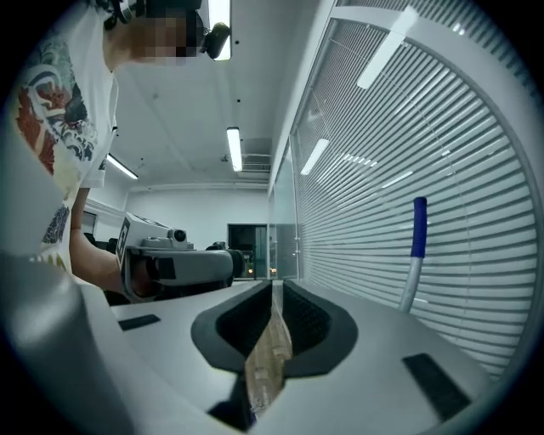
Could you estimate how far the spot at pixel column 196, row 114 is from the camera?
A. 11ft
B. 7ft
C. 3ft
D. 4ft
B

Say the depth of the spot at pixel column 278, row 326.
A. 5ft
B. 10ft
A

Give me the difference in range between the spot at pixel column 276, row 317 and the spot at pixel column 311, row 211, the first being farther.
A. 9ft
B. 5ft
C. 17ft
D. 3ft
D

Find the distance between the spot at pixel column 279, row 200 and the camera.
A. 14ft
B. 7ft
B

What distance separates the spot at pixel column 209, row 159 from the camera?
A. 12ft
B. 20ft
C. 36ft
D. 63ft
A

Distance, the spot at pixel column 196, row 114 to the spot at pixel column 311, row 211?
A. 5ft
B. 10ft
B

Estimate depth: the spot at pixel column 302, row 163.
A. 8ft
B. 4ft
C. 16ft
B

